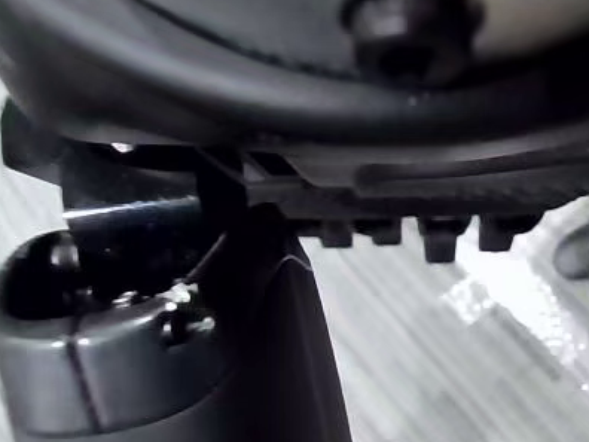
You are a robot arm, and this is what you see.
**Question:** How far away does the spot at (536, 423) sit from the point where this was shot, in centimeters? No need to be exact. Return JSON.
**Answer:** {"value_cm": 54}

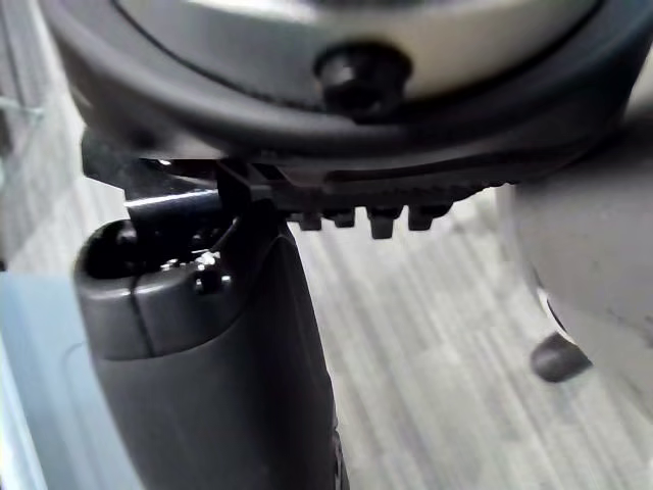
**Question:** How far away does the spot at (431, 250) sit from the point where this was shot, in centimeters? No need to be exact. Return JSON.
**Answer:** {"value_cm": 63}

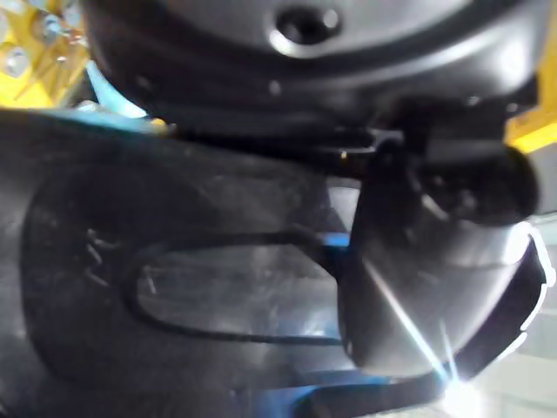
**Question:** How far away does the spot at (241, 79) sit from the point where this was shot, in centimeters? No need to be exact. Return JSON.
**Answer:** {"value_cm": 5}

